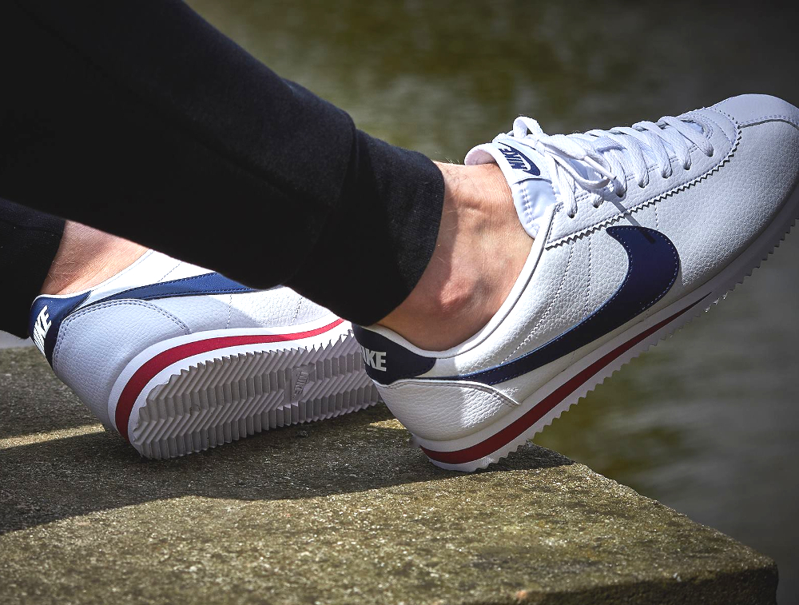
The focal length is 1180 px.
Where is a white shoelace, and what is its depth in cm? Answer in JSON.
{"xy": [611, 154], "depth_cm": 68.6}
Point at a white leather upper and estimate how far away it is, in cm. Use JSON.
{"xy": [156, 323], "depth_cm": 67.0}
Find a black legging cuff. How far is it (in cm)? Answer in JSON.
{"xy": [375, 233], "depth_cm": 57.8}
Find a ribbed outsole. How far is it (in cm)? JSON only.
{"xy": [250, 397], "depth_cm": 69.7}
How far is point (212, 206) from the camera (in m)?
0.536
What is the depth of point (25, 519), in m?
0.586
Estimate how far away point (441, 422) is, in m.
0.633
